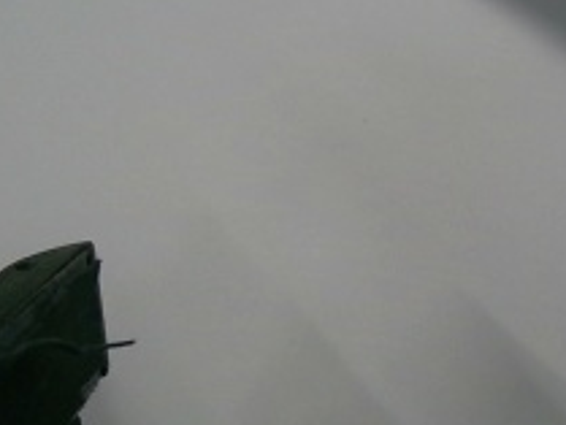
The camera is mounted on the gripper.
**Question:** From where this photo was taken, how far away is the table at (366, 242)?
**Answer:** Around 14.5 cm.

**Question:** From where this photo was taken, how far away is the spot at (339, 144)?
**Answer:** Around 16.0 cm.

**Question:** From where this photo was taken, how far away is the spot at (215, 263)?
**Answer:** Around 14.6 cm.

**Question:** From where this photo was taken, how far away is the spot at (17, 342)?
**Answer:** Around 6.9 cm.

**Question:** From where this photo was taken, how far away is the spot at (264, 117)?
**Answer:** Around 16.8 cm.

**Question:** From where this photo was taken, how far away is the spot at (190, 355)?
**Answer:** Around 13.5 cm.

